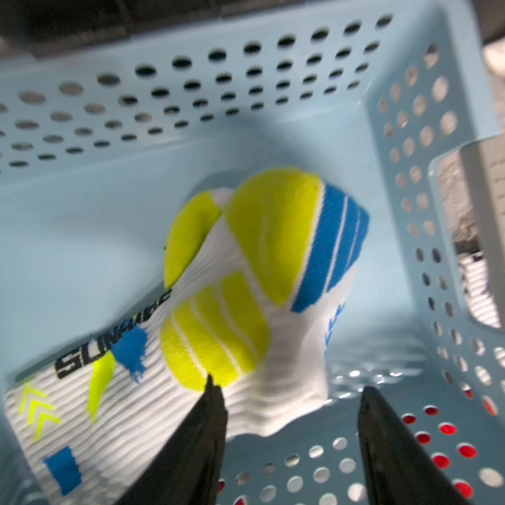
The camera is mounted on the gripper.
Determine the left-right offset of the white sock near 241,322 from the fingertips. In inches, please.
left 0.9

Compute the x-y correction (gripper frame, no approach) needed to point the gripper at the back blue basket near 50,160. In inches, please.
left 5.4; up 2.1

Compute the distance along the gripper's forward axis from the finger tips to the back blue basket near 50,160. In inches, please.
4.0

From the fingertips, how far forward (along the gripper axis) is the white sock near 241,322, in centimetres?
3.2

